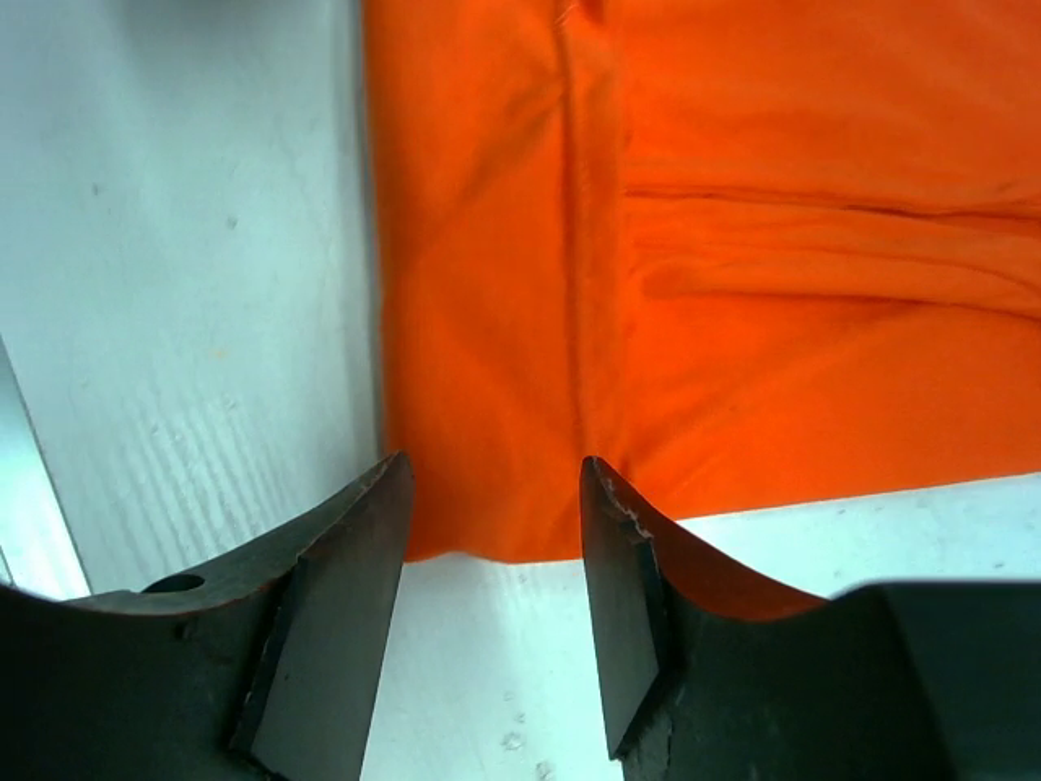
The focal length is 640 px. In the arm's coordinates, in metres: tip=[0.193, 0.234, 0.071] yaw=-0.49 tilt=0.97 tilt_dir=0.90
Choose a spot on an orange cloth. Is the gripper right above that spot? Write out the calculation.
Orange cloth: at (713, 244)
Spot straight below the gripper: (461, 463)
Offset right in the image ≈ 0.090 m
Offset up in the image ≈ 0.076 m
Image right, in the arm's axes = (cos(yaw), sin(yaw)) = (cos(-0.49), sin(-0.49)) = (0.882, -0.471)
Image up, in the arm's axes = (-sin(yaw), cos(yaw)) = (0.471, 0.882)
Move = offset right × image right + offset up × image up = 0.090 × (0.882, -0.471) + 0.076 × (0.471, 0.882) = (0.115, 0.025) m
Target = tip + move = (0.193, 0.234) + (0.115, 0.025) = (0.308, 0.259) m
Length of the move = √(0.115² + 0.025²) = 0.118 m
Lined up (within 0.02 m)? 0.118 ≥ 0.02, so no
